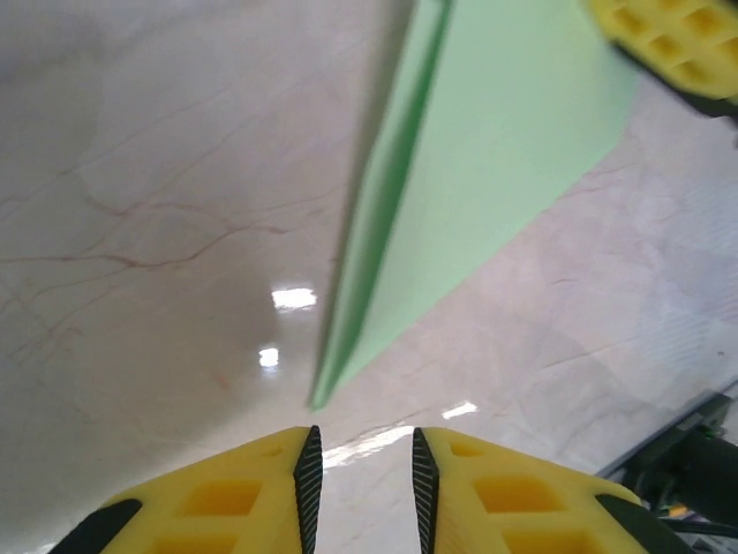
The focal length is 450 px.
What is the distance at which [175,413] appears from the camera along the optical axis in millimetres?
93

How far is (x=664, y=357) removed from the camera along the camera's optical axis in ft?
0.930

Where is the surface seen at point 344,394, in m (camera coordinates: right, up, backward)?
(-0.005, -0.031, -0.120)

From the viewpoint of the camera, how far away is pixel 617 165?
0.557ft

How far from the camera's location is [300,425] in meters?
0.115

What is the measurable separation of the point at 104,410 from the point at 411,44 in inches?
3.82

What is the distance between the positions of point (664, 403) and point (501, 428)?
213 mm

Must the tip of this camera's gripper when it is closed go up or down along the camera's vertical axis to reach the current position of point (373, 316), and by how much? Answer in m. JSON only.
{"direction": "up", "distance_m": 0.025}

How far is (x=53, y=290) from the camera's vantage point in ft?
0.238

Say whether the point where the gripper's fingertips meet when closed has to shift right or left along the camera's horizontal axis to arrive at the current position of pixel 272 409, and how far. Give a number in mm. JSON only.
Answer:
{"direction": "left", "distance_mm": 22}

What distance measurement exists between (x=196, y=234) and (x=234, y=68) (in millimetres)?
30

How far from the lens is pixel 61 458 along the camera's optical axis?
0.268ft

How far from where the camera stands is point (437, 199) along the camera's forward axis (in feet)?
0.388

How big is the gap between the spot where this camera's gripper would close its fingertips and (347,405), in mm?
30

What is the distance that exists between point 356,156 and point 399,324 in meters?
0.049

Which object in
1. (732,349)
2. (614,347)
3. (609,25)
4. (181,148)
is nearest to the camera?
(181,148)

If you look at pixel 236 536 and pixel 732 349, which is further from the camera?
pixel 732 349

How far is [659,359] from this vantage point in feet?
0.914

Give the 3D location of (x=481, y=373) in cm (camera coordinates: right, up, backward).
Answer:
(4.2, -3.3, -15.8)

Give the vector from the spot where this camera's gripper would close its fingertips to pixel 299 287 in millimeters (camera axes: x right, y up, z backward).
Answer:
(-15, 33, -8)

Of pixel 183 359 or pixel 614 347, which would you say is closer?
pixel 183 359

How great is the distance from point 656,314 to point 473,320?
16.5 centimetres

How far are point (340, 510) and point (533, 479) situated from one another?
0.084m

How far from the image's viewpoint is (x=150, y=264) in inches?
3.16

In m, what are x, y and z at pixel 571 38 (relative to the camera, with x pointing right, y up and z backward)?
(0.061, 0.070, -0.130)

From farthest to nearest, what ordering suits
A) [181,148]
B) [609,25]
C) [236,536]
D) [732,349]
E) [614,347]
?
1. [732,349]
2. [614,347]
3. [609,25]
4. [181,148]
5. [236,536]

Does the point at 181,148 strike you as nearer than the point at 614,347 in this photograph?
Yes
